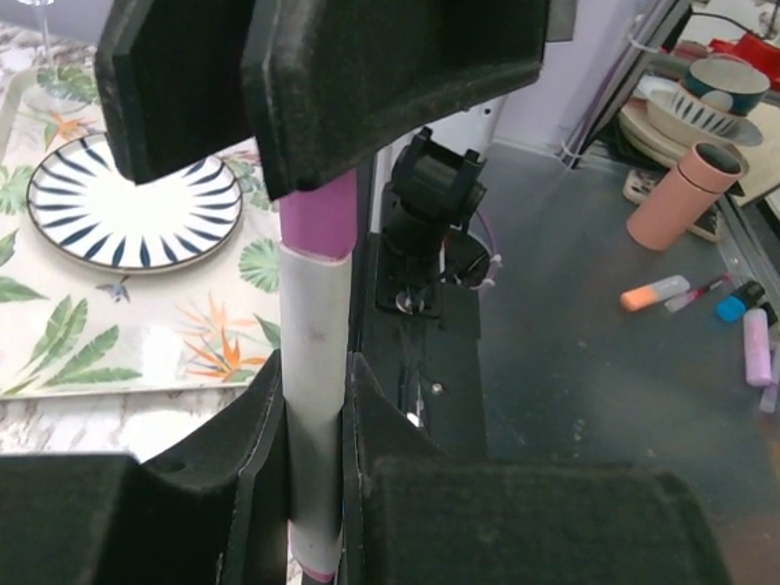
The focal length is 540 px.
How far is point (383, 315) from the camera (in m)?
0.54
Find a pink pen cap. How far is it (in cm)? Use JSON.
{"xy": [757, 347], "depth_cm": 62.0}
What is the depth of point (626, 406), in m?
0.55
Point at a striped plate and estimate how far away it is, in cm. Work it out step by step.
Pixel: (161, 226)
Edge pixels: (29, 186), (234, 228)
Size in the image = √((234 − 29)² + (228 − 186)²) = 209 px
Physical size ≈ 19.7 cm
Depth = focal length × physical size ÷ size in the image = 540 × 19.7 ÷ 209 = 50.9 cm
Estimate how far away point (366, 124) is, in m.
0.07
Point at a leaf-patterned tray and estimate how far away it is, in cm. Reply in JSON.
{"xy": [32, 324], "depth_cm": 44.6}
